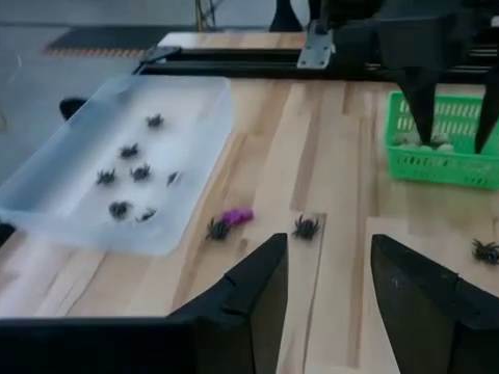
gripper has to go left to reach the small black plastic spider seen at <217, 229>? Yes.
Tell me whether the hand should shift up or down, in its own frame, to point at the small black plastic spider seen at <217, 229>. down
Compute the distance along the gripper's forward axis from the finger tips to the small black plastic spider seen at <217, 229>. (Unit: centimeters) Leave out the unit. 23.4
